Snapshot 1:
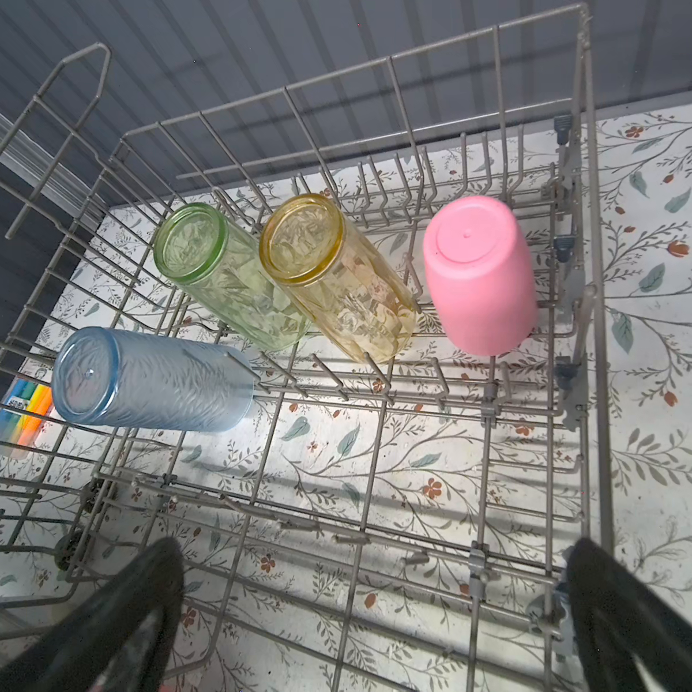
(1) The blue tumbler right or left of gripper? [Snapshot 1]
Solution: Left
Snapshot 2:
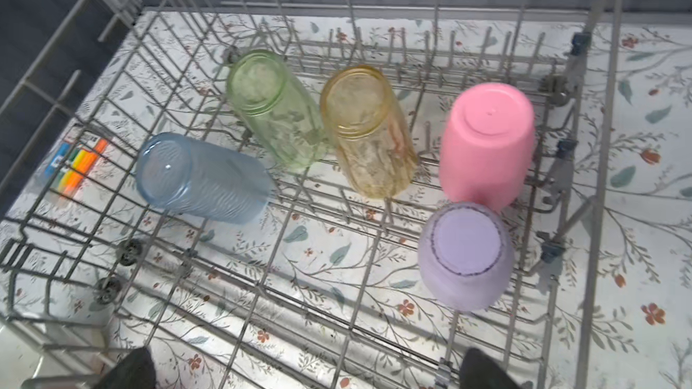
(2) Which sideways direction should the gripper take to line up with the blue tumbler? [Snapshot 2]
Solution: Left
